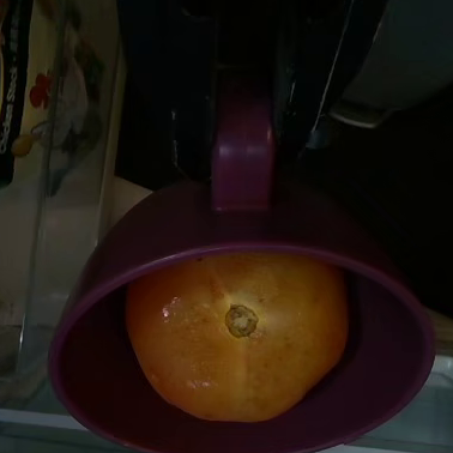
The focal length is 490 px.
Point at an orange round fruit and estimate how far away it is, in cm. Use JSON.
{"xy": [236, 333], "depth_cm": 12.0}
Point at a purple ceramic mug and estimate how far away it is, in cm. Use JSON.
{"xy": [88, 364], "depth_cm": 12.9}
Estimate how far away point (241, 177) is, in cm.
8.0
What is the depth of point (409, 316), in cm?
11.2
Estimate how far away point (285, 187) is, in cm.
9.7
